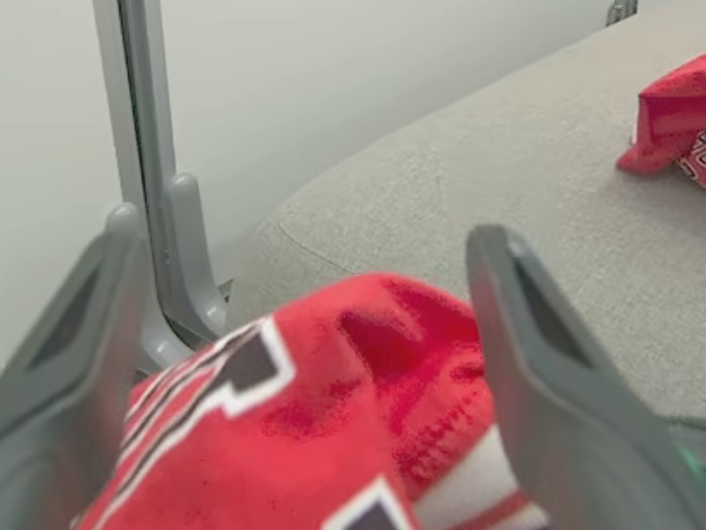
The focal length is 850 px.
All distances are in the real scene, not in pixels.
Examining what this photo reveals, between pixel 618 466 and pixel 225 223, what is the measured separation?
0.91 meters

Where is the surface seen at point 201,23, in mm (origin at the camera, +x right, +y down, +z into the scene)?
(-151, -242, 820)

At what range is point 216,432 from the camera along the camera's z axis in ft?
0.39

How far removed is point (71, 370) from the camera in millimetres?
84

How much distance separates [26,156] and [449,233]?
39.3 cm

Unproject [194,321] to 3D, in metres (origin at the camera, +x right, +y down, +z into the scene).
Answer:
(-0.177, 0.063, 0.945)

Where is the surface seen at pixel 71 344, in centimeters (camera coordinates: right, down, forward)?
(-2.9, 0.8, 8.7)

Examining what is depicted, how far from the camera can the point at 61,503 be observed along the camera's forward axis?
3.10 inches

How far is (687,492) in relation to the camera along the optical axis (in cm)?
6.6

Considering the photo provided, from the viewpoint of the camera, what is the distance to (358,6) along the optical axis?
99.4cm

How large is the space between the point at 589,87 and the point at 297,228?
0.31 metres

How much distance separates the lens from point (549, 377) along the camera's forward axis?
77mm

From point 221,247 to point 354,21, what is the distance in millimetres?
316

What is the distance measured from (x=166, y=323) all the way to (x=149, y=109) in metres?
0.24

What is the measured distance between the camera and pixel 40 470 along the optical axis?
0.249ft

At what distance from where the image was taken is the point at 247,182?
96.6 centimetres

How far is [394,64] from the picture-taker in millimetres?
1095
